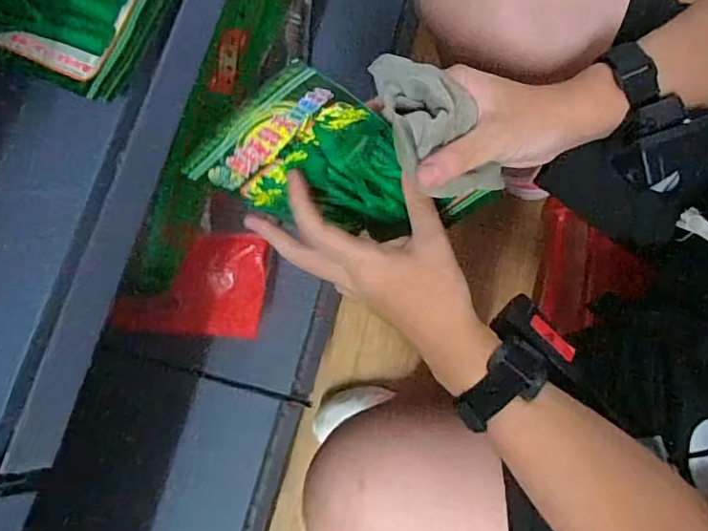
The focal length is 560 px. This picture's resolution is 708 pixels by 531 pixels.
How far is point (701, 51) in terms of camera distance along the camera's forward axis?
1.072ft

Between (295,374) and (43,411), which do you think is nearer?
(43,411)

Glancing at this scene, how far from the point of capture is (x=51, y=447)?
0.387 m

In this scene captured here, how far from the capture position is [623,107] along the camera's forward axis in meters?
0.334

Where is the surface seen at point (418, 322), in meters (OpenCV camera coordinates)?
(0.044, 0.036, 0.366)

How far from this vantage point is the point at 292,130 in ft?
1.122

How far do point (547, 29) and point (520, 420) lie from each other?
0.286 meters

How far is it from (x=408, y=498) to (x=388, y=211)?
0.188m

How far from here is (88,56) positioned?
35.6 centimetres

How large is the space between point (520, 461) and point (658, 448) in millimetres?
105

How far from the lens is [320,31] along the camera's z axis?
0.773 m

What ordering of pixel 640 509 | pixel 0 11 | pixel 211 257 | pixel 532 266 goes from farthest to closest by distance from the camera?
pixel 532 266 → pixel 211 257 → pixel 0 11 → pixel 640 509

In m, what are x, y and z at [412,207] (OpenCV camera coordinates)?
(0.040, -0.039, 0.365)

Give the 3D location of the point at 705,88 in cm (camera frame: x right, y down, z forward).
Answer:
(23.8, -11.9, 33.9)

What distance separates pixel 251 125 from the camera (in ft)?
1.112

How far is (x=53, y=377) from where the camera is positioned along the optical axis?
0.406m

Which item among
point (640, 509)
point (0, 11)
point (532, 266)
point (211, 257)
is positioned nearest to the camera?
point (640, 509)

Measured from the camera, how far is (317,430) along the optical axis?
2.725 ft

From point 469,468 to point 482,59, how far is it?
1.003 feet

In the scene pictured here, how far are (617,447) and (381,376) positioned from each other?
1.738 feet

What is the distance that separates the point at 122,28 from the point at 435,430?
1.073ft

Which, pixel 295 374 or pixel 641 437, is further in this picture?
pixel 295 374

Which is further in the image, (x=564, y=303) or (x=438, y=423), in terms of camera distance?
(x=564, y=303)
